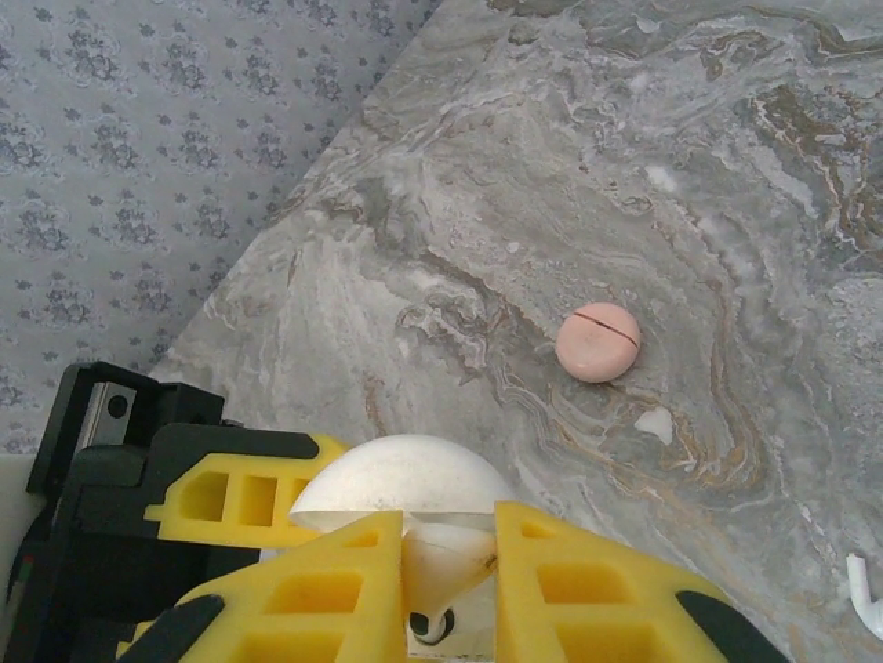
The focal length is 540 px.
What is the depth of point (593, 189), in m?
0.401
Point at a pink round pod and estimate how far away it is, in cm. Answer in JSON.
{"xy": [599, 339], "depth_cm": 31.4}
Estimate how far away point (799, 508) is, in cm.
24.2
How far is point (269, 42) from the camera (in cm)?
63.5
